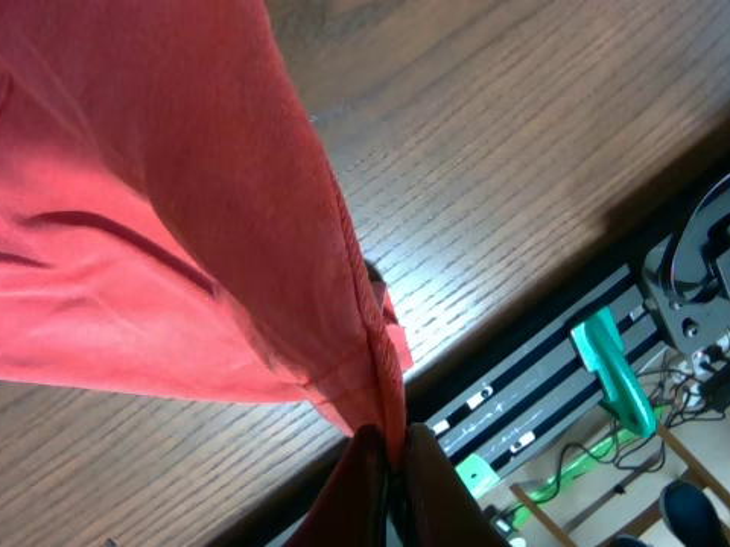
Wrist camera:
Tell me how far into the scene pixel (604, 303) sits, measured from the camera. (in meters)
About 0.232 m from the camera.
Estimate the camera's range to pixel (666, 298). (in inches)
Maybe 8.9 in.
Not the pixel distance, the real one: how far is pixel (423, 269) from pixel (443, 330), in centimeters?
Roughly 3.4 cm in a straight line.
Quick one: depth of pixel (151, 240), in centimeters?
The depth is 19.3 cm.
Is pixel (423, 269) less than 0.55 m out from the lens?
yes
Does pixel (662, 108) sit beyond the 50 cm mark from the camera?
no
